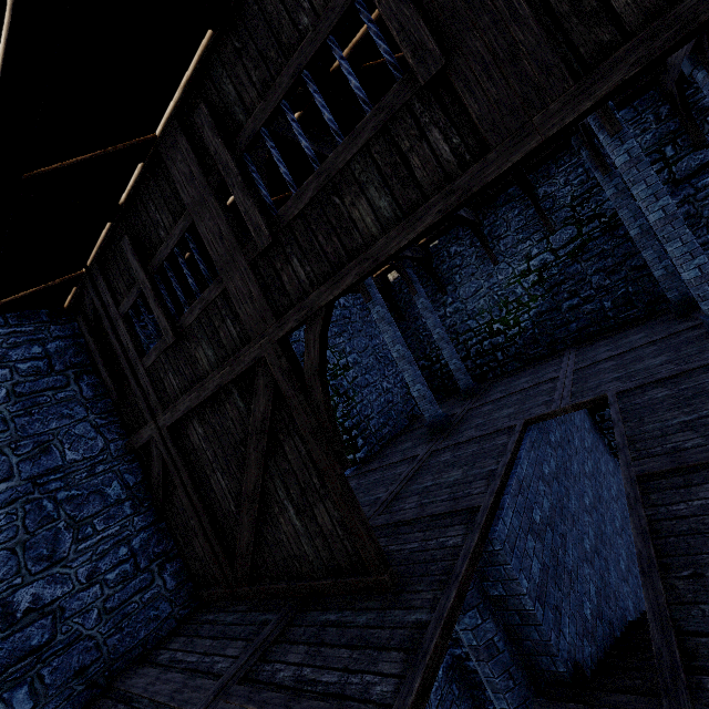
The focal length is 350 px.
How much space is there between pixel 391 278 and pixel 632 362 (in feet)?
33.1

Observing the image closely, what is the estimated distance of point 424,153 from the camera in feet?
8.80

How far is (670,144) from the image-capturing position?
1035cm

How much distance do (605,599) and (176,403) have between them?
25.1ft

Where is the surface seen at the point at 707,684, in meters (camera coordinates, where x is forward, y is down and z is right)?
(1.82, 1.69, 1.81)

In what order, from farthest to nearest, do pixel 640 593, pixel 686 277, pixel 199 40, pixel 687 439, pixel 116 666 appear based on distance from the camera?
pixel 640 593 → pixel 686 277 → pixel 116 666 → pixel 687 439 → pixel 199 40

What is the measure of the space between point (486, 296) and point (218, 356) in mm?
11883

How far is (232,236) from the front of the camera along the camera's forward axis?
3.92 meters

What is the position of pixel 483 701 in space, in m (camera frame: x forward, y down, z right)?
(9.73, 9.54, 3.54)

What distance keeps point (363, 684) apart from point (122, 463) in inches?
214

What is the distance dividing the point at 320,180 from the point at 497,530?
435 centimetres

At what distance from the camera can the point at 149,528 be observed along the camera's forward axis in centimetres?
615

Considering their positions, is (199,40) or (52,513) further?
(52,513)

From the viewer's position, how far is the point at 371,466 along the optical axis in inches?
379

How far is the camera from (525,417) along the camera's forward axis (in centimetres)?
730

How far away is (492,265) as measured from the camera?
1357 centimetres

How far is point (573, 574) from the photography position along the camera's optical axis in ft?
17.7

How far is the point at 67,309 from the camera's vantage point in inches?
260

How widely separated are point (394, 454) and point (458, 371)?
4244 millimetres

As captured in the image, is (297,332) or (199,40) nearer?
(199,40)

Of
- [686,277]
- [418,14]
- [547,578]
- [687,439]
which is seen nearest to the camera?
[418,14]

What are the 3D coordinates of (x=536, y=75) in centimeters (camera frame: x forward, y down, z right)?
(221, -173, 113)

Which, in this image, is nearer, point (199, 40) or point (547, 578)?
point (199, 40)
